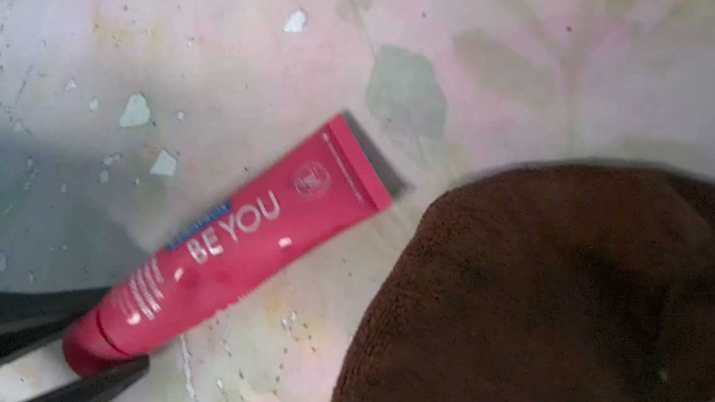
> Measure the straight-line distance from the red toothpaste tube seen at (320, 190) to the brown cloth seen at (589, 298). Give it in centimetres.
~9.8 centimeters
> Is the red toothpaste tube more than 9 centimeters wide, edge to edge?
no
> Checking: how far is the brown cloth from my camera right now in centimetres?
~13.1 centimeters
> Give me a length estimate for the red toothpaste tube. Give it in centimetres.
~15.4 centimeters
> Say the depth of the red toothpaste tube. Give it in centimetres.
~17.2 centimeters
